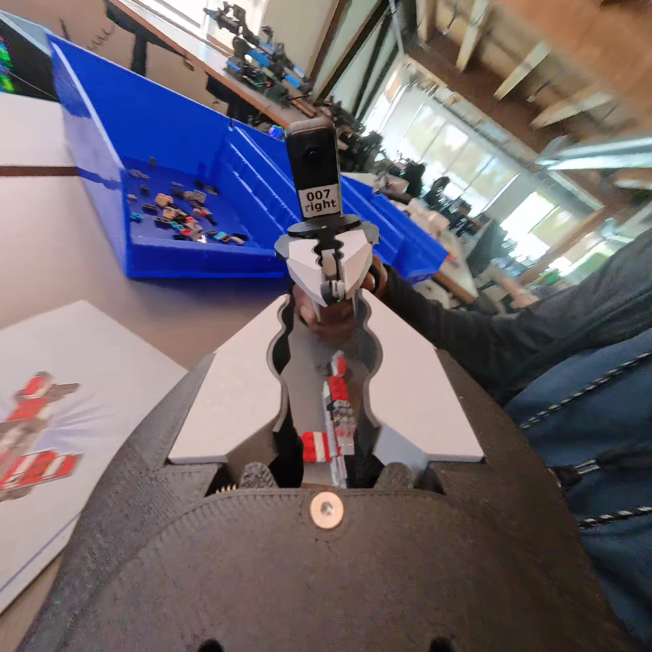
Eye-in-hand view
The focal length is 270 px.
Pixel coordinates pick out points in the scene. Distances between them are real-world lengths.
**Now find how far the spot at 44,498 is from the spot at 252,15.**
Around 4724 millimetres.

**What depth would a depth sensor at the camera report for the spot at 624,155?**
3752 millimetres or so.

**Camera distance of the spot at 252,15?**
3106 millimetres from the camera.

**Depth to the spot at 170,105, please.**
It's roughly 387 millimetres from the lens.

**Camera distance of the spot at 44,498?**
137 millimetres, roughly.

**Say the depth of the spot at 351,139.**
4956 millimetres, roughly.

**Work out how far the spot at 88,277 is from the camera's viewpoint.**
It's 235 millimetres away.

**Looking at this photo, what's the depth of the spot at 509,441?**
It's roughly 66 millimetres from the lens.

